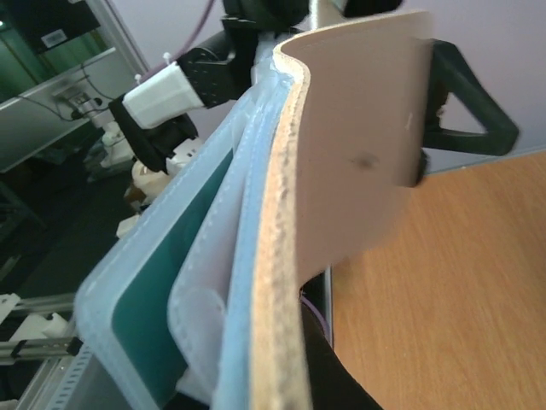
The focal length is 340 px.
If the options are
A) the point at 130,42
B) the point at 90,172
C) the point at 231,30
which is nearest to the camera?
the point at 231,30

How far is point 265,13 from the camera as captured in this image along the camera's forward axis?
24.4 cm

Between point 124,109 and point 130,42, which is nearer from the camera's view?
point 124,109

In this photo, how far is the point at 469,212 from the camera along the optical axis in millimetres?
578

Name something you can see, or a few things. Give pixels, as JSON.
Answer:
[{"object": "holder", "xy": [290, 376]}, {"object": "teal card", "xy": [162, 282]}]

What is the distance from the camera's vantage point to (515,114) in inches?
25.70

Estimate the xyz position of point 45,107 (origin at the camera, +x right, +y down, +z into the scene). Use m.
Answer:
(-0.512, -0.217, 0.756)

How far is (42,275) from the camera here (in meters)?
2.602

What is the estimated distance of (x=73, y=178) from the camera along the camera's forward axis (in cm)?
406.5

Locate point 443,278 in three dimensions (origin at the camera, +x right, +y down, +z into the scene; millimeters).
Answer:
(260, 115, 503)

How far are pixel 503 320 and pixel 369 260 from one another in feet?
0.676

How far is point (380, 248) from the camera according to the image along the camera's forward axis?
1.932 ft

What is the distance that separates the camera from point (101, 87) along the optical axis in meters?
0.800

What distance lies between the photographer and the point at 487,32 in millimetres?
571

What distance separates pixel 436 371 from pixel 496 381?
6.2cm

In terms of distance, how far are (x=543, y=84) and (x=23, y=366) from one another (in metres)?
1.169

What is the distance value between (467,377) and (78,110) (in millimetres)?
915

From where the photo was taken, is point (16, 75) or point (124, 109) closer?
point (124, 109)
